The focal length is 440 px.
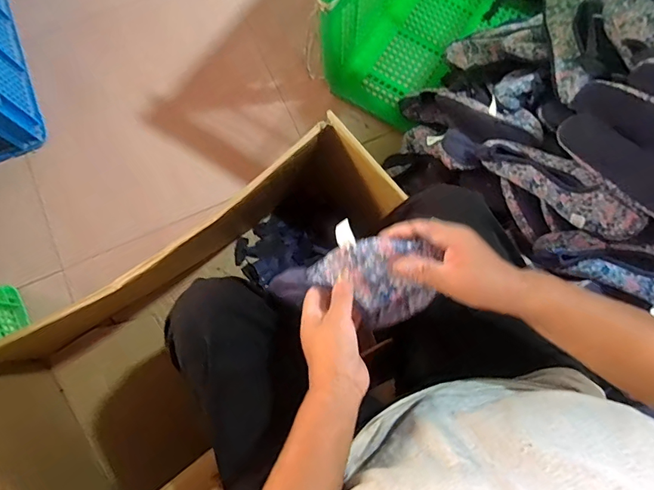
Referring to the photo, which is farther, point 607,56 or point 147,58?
point 147,58

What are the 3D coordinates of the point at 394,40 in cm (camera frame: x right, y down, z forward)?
(16.7, -50.0, 108.1)

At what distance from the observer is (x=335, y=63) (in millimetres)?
963

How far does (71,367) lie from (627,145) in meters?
1.09

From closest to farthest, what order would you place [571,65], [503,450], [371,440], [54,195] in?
[503,450] → [371,440] → [571,65] → [54,195]

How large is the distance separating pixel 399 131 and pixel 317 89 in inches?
8.79

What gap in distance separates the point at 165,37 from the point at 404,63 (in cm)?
59.6

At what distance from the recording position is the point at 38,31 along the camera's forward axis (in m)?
1.09

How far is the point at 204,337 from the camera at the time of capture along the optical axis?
0.51 meters

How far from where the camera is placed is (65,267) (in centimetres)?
100.4

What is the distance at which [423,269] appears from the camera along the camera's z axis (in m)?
0.43

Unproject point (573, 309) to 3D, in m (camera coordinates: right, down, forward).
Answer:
(0.232, 0.061, 0.409)

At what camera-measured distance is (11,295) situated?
0.95 metres

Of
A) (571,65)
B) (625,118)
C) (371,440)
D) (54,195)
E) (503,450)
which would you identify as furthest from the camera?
(54,195)

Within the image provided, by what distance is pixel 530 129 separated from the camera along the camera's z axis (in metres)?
0.74

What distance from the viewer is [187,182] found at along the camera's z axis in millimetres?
1046

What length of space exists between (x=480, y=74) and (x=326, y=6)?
0.35m

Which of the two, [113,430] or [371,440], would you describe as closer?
[371,440]

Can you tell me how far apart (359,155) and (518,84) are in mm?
326

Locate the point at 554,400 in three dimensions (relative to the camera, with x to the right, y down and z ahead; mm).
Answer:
(199, 136, 382)

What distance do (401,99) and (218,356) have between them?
30.29 inches

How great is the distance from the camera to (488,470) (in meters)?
0.31

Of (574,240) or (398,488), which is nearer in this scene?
(398,488)
